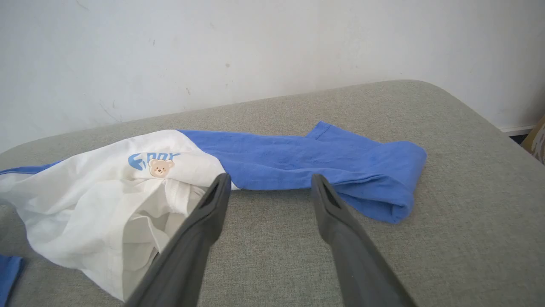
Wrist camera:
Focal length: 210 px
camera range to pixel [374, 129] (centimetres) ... 30.7
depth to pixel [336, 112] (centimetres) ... 35.3
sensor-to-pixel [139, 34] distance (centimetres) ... 46.4
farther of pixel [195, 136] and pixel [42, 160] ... pixel [42, 160]
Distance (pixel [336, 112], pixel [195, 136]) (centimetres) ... 22.8
